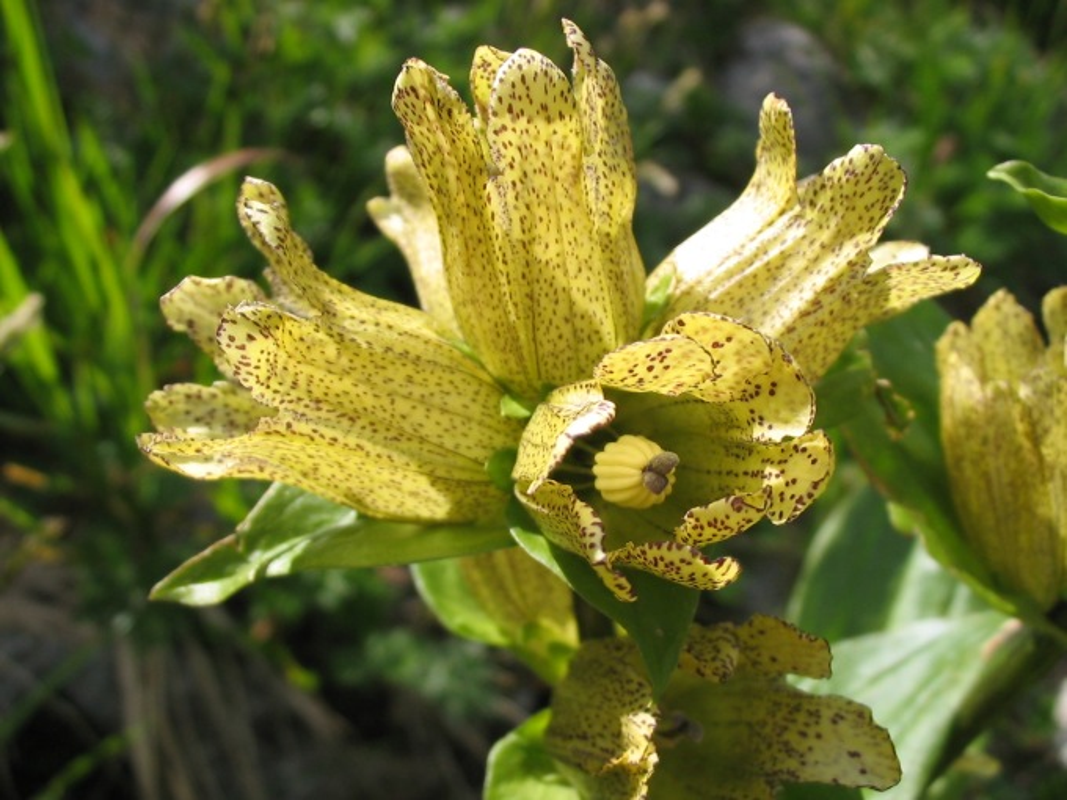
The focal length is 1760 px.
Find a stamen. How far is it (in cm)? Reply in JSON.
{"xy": [634, 472], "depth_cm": 15.1}
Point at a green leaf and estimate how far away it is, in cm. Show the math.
Pixel: (314, 546)
Edges: (154, 587), (502, 524)
Apparent size = sqrt((502 - 154)^2 + (587 - 524)^2) = 354 px
Physical size ≈ 3.2 cm
Depth = focal length * physical size / apparent size = 1760 * 3.2 / 354 = 15.9 cm
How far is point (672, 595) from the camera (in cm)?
14.9
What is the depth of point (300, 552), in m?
0.155
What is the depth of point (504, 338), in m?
0.158
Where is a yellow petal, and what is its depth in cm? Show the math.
Pixel: (529, 209)
Edges: (491, 49), (567, 381)
Apparent size = sqrt((567 - 491)^2 + (381 - 49)^2) = 341 px
Physical size ≈ 3.0 cm
Depth = focal length * physical size / apparent size = 1760 * 3.0 / 341 = 15.5 cm
